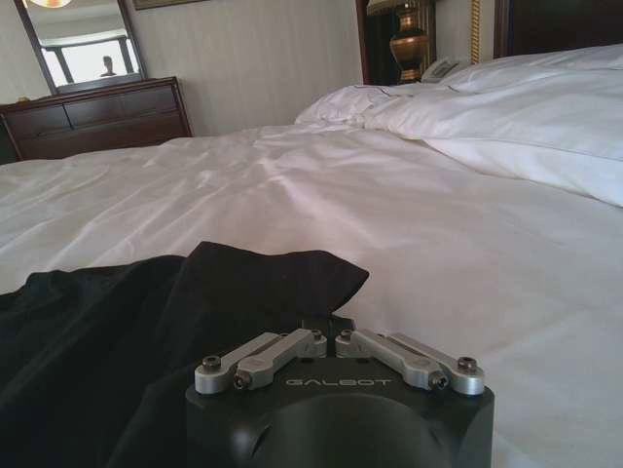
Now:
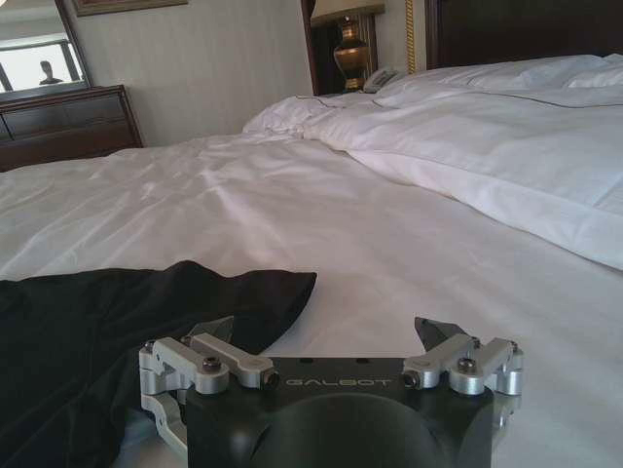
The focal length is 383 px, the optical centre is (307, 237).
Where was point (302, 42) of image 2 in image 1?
[354, 33]
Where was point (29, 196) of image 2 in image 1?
[86, 181]
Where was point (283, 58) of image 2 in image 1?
[334, 49]
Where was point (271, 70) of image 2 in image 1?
[321, 63]
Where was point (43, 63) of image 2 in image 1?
[105, 58]
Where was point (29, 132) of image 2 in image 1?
[88, 122]
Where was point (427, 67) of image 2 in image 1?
[494, 56]
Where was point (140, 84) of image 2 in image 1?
[192, 76]
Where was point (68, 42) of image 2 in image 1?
[127, 37]
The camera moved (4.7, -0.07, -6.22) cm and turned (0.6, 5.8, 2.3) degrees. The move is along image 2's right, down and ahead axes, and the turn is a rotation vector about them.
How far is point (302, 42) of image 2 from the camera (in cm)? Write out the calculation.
Match in image 1: (354, 33)
Lens distortion: small
With the camera's turn undone = (354, 33) rotated by (-0.6, -5.8, -2.3) degrees = (307, 38)
Disparity in x = 307 − 302 = 5 px, too small to triangulate
Depth ≈ 332.1 cm
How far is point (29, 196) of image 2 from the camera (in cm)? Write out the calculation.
Match in image 1: (86, 181)
Lens distortion: small
With the camera's turn undone = (86, 181) rotated by (-0.6, -5.8, -2.3) degrees = (29, 192)
Disparity in y = 192 − 196 = -4 px, too small to triangulate
Depth ≈ 79.3 cm
